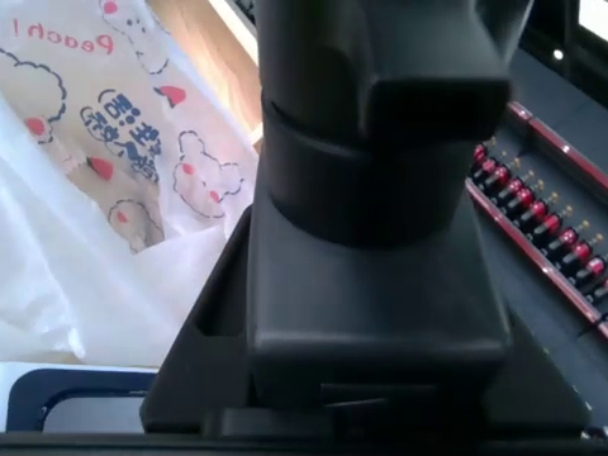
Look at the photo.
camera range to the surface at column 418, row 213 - 6.5 centimetres.
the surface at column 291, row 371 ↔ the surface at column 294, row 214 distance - 2.5 centimetres.
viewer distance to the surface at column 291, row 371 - 6.1 centimetres.
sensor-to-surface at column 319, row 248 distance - 6.8 centimetres.
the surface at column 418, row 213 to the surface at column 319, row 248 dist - 1.7 centimetres.
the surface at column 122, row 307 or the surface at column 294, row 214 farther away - The surface at column 122, row 307.
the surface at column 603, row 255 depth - 164.1 centimetres.
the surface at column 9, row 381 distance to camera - 14.5 centimetres.
